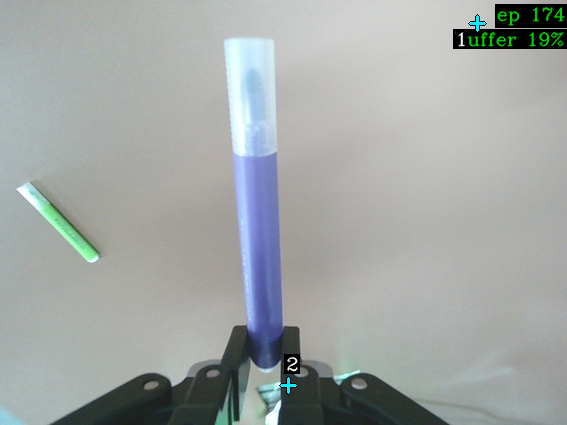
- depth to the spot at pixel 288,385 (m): 0.11
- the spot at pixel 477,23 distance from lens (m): 0.31
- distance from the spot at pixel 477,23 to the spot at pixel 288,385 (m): 0.35
